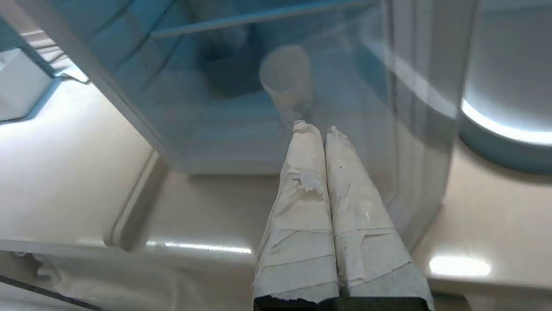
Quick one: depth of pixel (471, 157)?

40.3 cm

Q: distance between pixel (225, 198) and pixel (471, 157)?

34.2 cm

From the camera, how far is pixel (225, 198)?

48.9 cm

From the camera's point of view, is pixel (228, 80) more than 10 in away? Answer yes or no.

yes

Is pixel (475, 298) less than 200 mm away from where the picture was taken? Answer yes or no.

no

